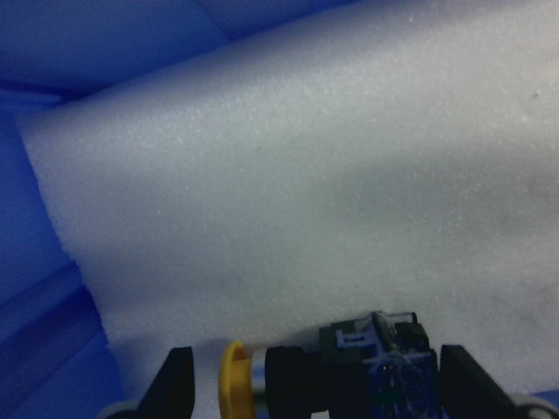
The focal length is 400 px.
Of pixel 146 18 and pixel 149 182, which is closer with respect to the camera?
pixel 146 18

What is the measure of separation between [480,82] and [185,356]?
0.469ft

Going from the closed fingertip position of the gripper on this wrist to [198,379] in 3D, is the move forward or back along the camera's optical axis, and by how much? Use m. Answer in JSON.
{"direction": "forward", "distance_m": 0.019}

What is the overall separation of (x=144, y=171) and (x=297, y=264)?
72 millimetres

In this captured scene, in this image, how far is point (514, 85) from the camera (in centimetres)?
14.6

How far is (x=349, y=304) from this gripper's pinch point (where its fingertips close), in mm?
26

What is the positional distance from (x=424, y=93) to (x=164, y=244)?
117mm

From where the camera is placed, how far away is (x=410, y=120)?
15.1 centimetres

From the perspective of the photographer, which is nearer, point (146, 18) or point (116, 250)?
point (146, 18)

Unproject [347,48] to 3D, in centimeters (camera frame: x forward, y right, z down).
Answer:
(14.7, 2.4, -5.9)

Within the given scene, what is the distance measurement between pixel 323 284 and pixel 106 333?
98mm

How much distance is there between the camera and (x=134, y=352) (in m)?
0.179

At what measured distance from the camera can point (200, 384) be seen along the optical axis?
180 millimetres

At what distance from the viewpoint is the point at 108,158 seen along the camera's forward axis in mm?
162

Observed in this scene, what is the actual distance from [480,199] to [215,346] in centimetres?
12.5

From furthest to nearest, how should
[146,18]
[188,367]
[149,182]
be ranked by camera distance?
[149,182]
[188,367]
[146,18]

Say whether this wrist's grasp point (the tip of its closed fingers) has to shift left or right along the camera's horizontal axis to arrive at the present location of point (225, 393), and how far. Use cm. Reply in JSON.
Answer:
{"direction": "left", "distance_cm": 3.3}

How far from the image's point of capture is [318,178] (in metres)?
0.158

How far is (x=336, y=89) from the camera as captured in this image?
0.150 meters

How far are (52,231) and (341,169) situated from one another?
12.1 centimetres

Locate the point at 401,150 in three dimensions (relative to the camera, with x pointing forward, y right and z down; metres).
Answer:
(0.153, 0.045, -0.023)

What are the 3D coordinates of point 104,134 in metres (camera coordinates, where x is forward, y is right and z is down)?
(0.160, -0.070, -0.030)

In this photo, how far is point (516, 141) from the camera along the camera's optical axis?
150 millimetres

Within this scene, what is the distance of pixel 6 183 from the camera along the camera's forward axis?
0.152 meters

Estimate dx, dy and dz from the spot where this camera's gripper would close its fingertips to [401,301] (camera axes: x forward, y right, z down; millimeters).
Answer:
(6, 36, -20)

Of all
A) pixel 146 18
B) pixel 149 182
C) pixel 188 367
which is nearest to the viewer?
pixel 146 18
